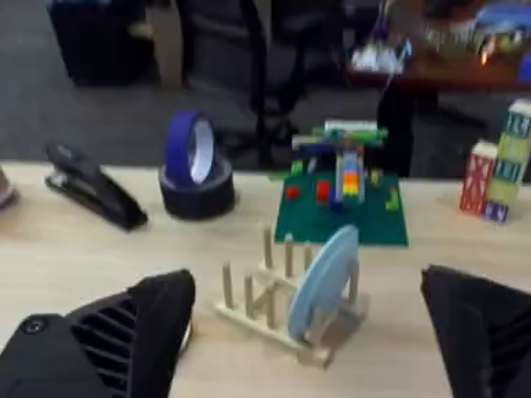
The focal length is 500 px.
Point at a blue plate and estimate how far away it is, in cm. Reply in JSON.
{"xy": [319, 293], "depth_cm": 41.7}
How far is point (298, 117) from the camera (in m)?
2.76
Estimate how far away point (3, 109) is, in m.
3.05
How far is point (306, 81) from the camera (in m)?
2.05
